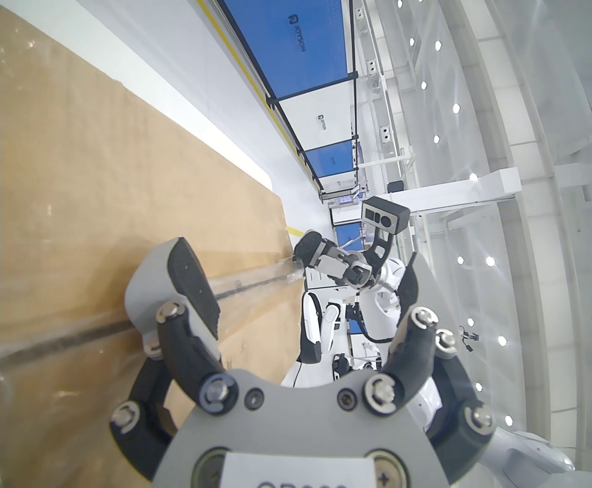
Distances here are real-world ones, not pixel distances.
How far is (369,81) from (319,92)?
3723mm

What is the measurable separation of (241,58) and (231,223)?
2.759 metres

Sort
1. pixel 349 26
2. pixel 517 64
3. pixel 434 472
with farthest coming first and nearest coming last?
pixel 517 64 > pixel 349 26 > pixel 434 472

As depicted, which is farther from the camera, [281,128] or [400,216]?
[281,128]

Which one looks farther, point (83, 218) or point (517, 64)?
point (517, 64)

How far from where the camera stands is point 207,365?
0.068 m

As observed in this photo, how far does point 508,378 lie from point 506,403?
0.598 m

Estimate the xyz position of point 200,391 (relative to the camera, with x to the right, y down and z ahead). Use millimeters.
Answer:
(-27, 40, 58)

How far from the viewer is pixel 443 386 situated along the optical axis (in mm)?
74

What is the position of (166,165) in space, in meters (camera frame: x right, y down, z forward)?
(-0.084, -0.049, 0.134)

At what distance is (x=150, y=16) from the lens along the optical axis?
1137mm

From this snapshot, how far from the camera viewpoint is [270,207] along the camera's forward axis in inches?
11.71

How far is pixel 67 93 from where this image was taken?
0.272 feet

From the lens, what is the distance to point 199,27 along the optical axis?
1.557 m

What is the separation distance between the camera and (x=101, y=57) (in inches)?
9.69

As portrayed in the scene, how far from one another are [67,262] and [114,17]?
1.598 meters

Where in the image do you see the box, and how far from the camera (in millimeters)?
(91, 184), 91 millimeters

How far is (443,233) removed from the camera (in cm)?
661.0
